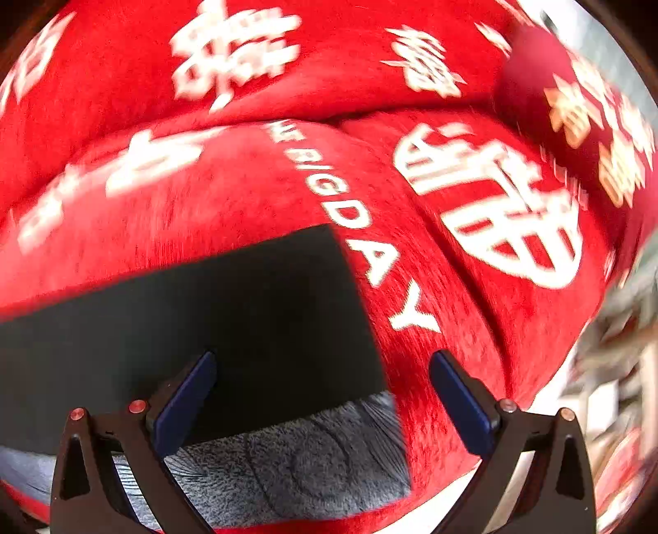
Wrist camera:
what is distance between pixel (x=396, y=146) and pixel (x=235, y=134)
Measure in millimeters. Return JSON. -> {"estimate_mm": 204}
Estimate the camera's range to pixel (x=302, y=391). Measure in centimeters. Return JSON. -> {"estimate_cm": 11.9}
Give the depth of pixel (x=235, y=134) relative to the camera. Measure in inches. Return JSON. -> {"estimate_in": 9.6}
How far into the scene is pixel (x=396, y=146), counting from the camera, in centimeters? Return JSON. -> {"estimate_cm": 29.2}
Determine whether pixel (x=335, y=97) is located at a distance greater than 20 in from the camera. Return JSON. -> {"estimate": false}
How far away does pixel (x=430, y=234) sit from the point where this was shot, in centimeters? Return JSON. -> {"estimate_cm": 21.6}
